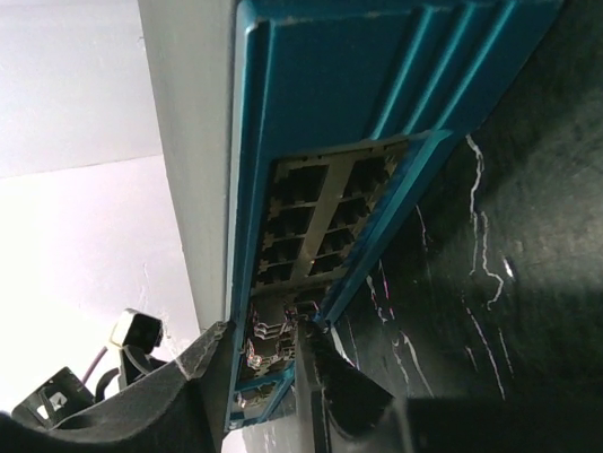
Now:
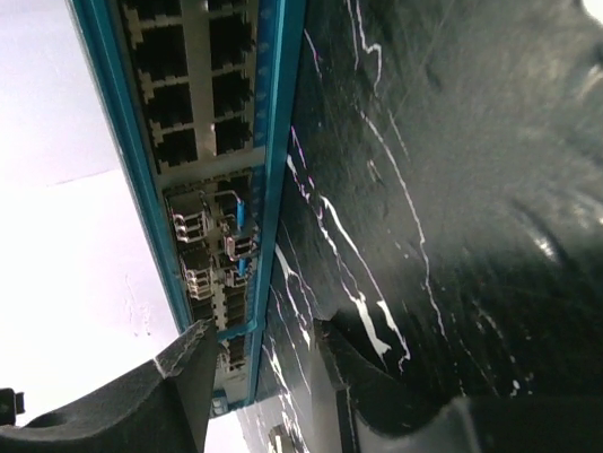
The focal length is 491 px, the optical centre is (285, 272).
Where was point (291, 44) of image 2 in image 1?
[402, 211]
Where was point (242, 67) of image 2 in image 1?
[353, 225]
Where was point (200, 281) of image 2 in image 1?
[263, 362]
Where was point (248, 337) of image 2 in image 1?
[281, 382]
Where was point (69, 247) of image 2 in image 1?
[90, 230]
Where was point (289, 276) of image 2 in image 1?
hidden
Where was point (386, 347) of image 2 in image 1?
out of view
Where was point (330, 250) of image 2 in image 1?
[401, 374]
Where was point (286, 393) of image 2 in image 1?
hidden
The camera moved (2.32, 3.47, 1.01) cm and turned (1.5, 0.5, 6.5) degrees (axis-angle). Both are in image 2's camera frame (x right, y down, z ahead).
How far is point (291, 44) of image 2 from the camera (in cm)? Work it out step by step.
Same point in image 1: (402, 211)
Lens distortion: small
Without the rotation = (402, 211) rotated by (-1.5, -0.5, -6.5) degrees = (390, 212)
Parallax in y = 212 − 44 = 168 px
Pixels from centre = 212 − 272 = -60 px
Depth = (focal length × move down − pixels from centre × move ahead) / parallax = (491 × 3.47 − (-60) × 1.01) / 168 = (1703.77 − (-60.6)) / 168 = 1764.37 / 168 = 10.5 cm
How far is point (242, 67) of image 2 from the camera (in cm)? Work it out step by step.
Same point in image 1: (353, 225)
Lens distortion: small
Without the rotation = (353, 225) rotated by (-1.5, -0.5, -6.5) degrees = (343, 231)
Parallax in y = 231 − 67 = 164 px
Pixels from centre = 231 − 272 = -41 px
Depth = (focal length × move down − pixels from centre × move ahead) / parallax = (491 × 3.47 − (-41) × 1.01) / 164 = (1703.77 − (-41.41)) / 164 = 1745.18 / 164 = 10.6 cm
